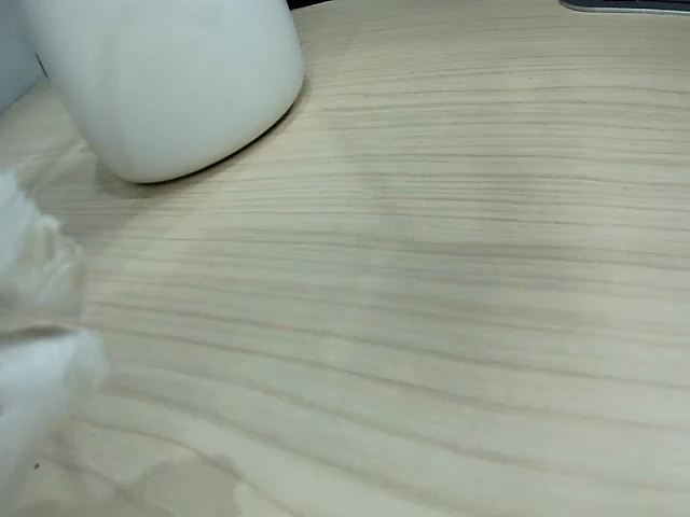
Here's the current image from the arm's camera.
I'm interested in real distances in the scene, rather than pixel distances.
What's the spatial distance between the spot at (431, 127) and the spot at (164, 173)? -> 3 in
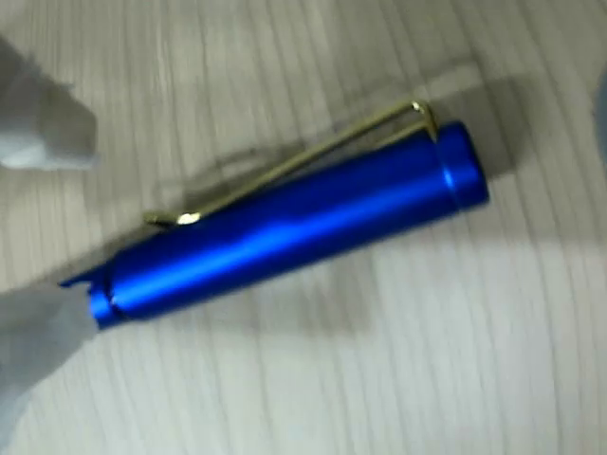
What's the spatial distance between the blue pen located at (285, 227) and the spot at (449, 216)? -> 1 in
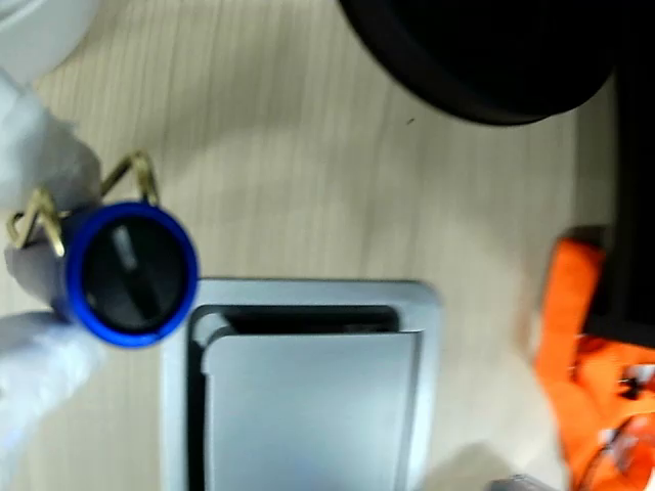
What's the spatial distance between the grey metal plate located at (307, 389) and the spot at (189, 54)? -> 5 in
